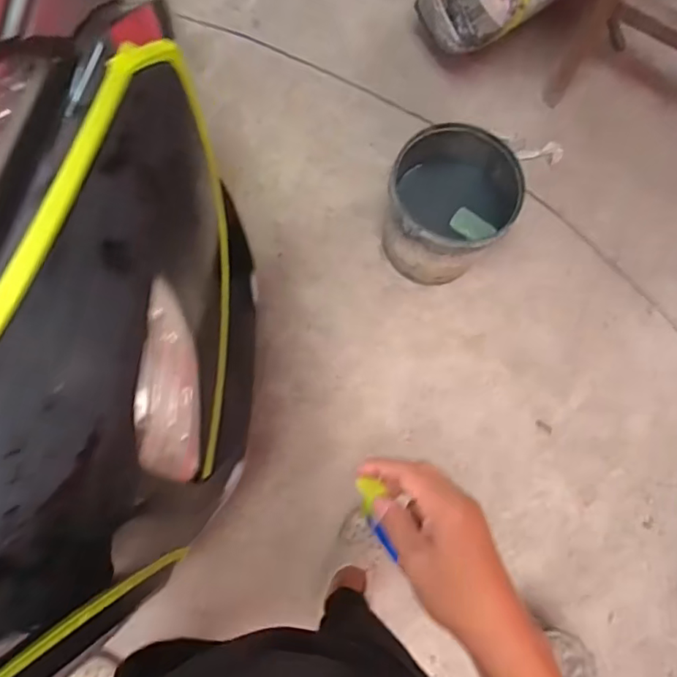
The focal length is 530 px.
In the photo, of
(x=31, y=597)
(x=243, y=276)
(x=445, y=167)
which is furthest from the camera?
(x=445, y=167)

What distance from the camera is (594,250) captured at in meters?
1.445

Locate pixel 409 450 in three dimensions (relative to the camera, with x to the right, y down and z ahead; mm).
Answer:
(173, 276, 1300)

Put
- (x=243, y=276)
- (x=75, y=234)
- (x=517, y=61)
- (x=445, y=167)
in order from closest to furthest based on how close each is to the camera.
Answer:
1. (x=75, y=234)
2. (x=243, y=276)
3. (x=445, y=167)
4. (x=517, y=61)

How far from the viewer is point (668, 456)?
4.491 feet

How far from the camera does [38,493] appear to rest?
36.3 centimetres

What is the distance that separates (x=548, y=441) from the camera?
1.363 metres

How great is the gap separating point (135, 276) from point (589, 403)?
1.273 metres

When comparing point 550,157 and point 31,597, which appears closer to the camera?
point 31,597

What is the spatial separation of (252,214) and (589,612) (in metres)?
1.322

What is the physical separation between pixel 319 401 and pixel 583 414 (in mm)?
689

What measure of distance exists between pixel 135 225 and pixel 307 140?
127.1 centimetres

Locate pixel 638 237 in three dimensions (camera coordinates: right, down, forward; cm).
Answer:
(87.1, -29.4, 153.6)

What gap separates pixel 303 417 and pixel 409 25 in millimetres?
1196

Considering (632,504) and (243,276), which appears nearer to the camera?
(243,276)

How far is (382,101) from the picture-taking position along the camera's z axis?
1.599 meters

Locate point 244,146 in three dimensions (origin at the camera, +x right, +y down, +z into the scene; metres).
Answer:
(-0.283, -0.577, 1.592)

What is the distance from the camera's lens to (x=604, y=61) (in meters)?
1.694

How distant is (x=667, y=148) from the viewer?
1.698m

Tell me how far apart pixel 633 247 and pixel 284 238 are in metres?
1.014

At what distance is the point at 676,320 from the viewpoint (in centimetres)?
150.3

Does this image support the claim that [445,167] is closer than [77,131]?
No

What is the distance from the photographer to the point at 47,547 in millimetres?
370
